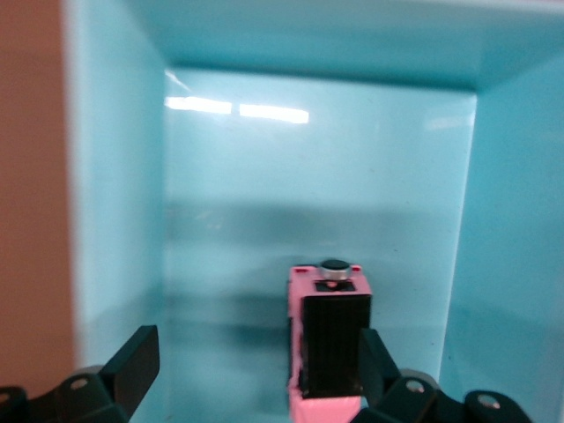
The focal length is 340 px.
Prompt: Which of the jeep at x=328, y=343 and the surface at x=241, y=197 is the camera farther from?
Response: the surface at x=241, y=197

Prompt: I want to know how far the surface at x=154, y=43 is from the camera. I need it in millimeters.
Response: 192 mm

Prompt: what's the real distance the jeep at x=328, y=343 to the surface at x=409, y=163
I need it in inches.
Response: 5.5 in

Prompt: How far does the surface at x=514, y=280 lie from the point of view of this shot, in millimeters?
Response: 205 mm

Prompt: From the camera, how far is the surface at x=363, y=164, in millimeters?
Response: 247 mm

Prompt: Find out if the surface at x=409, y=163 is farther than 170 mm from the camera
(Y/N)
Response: Y

